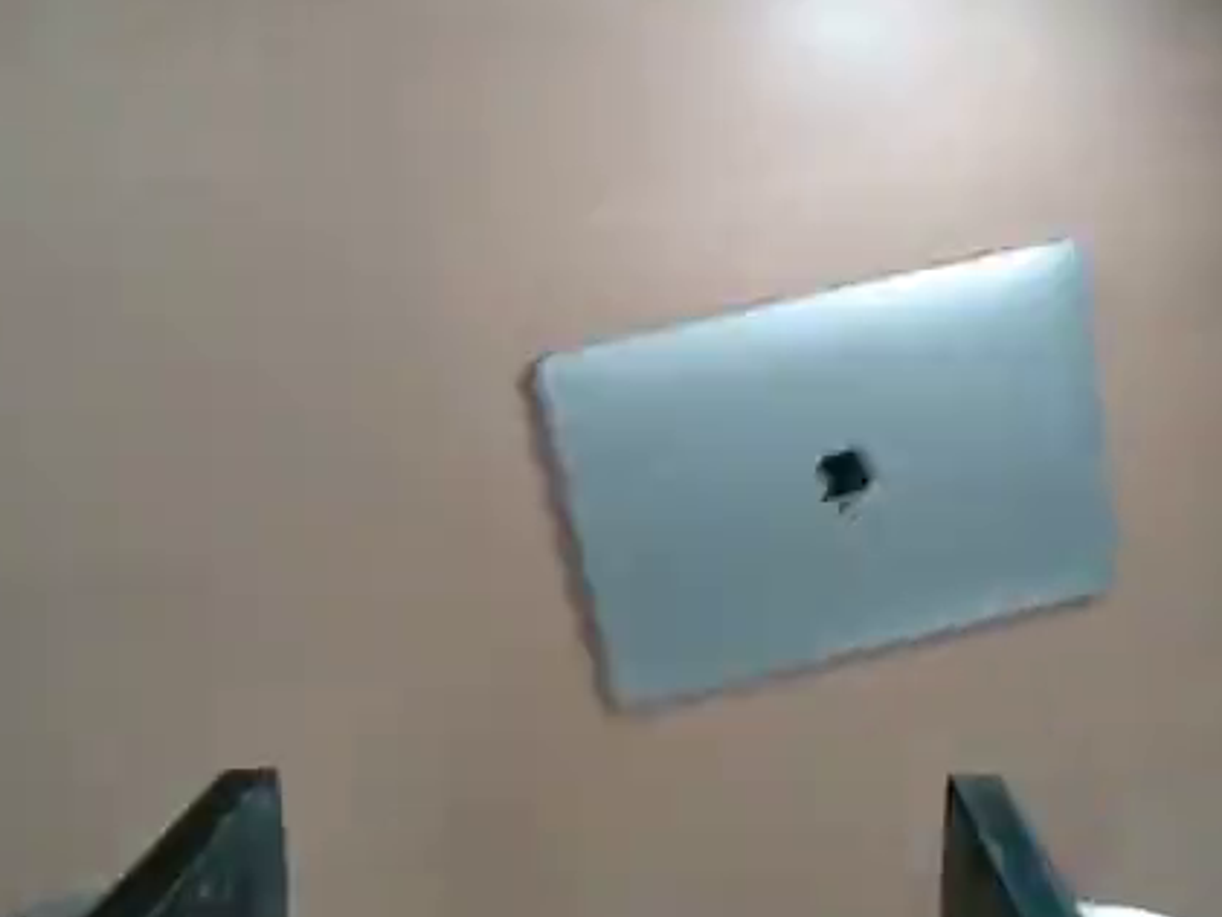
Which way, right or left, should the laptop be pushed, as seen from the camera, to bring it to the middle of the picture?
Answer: Left.
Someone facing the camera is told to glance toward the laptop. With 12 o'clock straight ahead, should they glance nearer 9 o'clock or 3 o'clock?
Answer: 9 o'clock.
